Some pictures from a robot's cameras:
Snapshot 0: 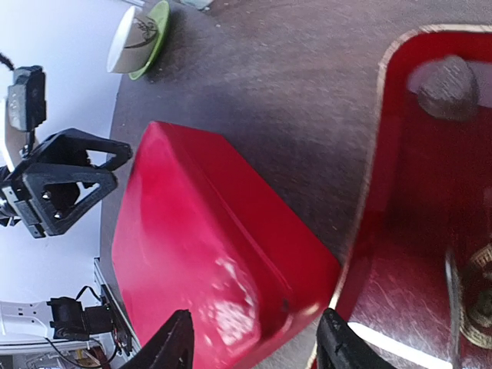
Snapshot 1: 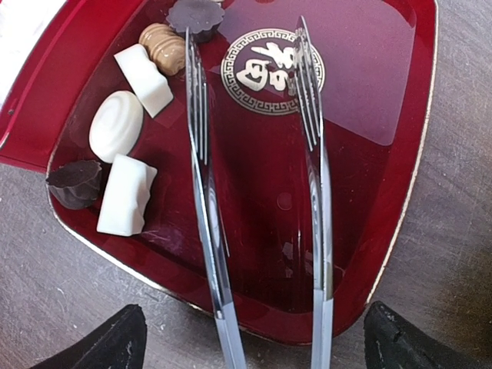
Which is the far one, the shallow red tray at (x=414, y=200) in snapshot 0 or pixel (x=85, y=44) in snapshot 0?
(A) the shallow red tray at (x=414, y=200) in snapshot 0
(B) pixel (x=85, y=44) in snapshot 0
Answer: (B) pixel (x=85, y=44) in snapshot 0
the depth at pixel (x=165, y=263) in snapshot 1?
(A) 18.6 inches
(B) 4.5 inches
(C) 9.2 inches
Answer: (B) 4.5 inches
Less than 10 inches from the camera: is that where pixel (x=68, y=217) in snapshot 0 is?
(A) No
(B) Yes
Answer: (B) Yes
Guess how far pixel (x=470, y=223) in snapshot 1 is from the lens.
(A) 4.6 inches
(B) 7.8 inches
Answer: (A) 4.6 inches
